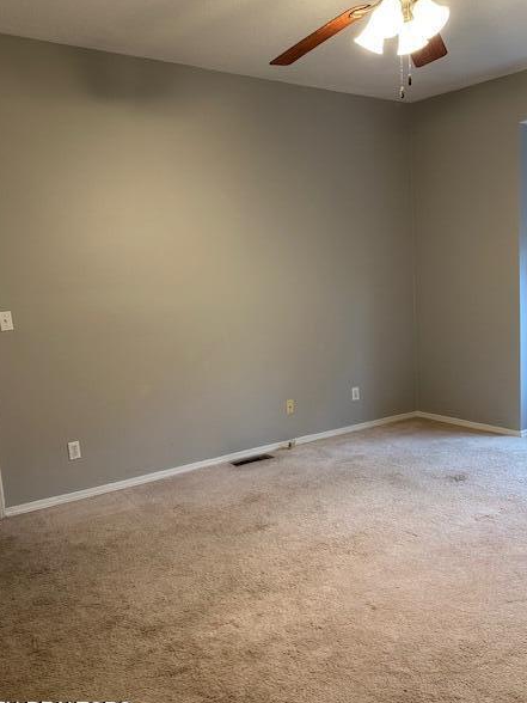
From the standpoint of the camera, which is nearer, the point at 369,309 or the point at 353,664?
the point at 353,664

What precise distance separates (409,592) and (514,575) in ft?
1.58

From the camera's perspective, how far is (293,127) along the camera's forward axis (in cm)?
458

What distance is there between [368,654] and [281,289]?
116 inches

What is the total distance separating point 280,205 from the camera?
4554 mm

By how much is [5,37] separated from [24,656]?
3.14m

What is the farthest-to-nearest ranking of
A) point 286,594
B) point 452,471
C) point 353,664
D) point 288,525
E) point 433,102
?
point 433,102 > point 452,471 > point 288,525 > point 286,594 > point 353,664

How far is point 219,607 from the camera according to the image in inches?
96.6

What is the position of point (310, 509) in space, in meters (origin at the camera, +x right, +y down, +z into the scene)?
(0.26, 0.89, 3.41)

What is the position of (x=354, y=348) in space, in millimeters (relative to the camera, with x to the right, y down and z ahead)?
(758, -25, 5069)

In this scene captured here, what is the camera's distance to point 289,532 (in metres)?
3.13

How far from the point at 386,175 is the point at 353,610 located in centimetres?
382

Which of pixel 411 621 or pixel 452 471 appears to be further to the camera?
pixel 452 471

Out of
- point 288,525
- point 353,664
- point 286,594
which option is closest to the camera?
point 353,664

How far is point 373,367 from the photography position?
5.20 m

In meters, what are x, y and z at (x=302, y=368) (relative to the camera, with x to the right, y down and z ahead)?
(0.31, 0.14, 4.76)

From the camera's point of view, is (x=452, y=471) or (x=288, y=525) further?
(x=452, y=471)

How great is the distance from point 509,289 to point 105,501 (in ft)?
10.9

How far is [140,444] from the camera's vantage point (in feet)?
13.1

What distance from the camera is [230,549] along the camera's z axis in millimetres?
2972

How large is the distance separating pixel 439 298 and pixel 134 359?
272 centimetres

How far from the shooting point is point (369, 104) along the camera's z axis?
5007 millimetres

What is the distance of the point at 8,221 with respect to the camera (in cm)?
345
